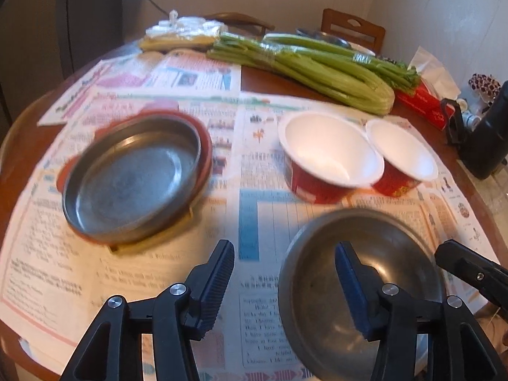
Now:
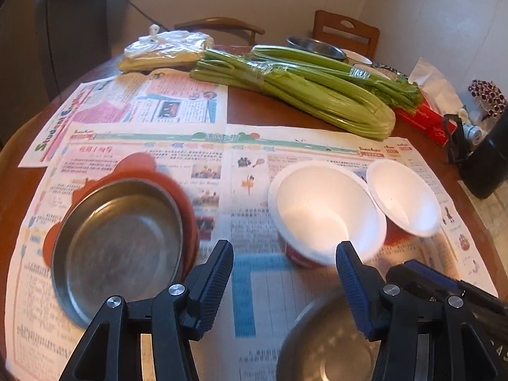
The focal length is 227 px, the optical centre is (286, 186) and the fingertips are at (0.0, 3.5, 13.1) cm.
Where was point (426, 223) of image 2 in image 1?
[424, 171]
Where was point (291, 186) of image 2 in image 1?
[298, 128]
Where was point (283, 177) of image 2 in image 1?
[291, 118]
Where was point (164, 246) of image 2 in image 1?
[179, 170]
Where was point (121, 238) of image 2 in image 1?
[138, 166]
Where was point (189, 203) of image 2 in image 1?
[208, 137]
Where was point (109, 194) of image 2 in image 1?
[131, 131]
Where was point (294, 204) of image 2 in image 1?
[300, 146]
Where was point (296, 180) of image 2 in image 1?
[302, 124]
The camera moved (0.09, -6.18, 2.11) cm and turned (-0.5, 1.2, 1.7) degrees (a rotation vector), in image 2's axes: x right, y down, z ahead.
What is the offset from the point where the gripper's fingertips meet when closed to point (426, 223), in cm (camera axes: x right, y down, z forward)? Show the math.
Match in image 1: (424, 171)
Lens distortion: too large to triangulate
Depth ≈ 21.7 cm
Right of the camera ≈ 15.6 cm
Down from the camera ≈ 4.2 cm
Offset = (right, down, depth) - fingertips = (15.6, 4.2, 21.7) - (0.0, 3.5, 13.1) = (15.6, 0.7, 8.6) cm
Between the fingers? no
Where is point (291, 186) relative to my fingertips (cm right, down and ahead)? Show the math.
Match in image 1: (298, 128)
Lens distortion: small
With the camera's turn undone = (298, 128) rotated by (0.5, -1.2, -1.7) degrees = (292, 126)
Disparity in y = 126 - 186 = -60 px
Pixels from centre = 126 - 186 = -60 px
Depth = (focal length × move down - pixels from centre × move ahead) / disparity = (227 × (-6.18) - (-60) × 2.11) / (-60) = (-1402.86 - (-126.6)) / (-60) = -1276.26 / (-60) = 21.3 cm
Right of the camera = (x - centre x) × depth / focal length = (291 - 286) × 21.3 / 227 = 0.5 cm
Down from the camera = (y - centre y) × depth / focal length = (186 - 186) × 21.3 / 227 = 0.0 cm
Offset = (right, down, depth) - fingertips = (0.5, 0.0, 21.3) - (0.0, 3.5, 13.1) = (0.5, -3.5, 8.2) cm
Between the fingers? no
